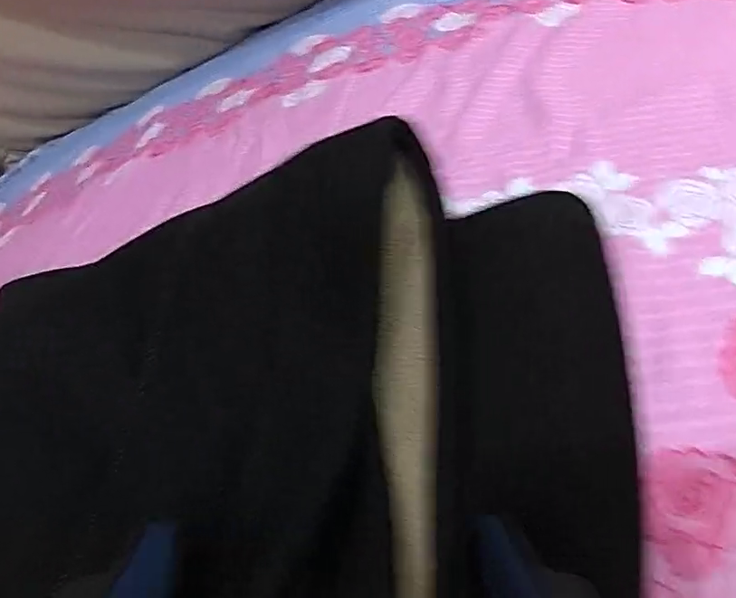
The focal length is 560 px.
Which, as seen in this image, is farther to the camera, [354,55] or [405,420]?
[354,55]

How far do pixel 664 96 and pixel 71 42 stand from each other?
0.562m

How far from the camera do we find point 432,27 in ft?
1.209

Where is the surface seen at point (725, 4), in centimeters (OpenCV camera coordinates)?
(21.8, -18.8, 25.5)

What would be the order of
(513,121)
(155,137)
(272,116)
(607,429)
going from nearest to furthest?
(607,429) < (513,121) < (272,116) < (155,137)

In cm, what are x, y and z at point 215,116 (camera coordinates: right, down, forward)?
(-12.0, -15.1, 42.8)

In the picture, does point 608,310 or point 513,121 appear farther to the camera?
point 513,121

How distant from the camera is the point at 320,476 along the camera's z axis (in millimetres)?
134

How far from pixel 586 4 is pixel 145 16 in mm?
401

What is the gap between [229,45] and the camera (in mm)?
538

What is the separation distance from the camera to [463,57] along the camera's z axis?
1.042 ft

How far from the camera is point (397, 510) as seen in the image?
12.7 cm

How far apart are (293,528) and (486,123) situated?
8.19 inches

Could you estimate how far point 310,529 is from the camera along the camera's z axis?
125 mm

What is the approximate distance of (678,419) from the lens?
0.129m

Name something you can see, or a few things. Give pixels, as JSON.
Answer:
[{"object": "pants", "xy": [229, 410]}]

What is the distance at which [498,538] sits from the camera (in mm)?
99

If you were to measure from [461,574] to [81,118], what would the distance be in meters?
0.702
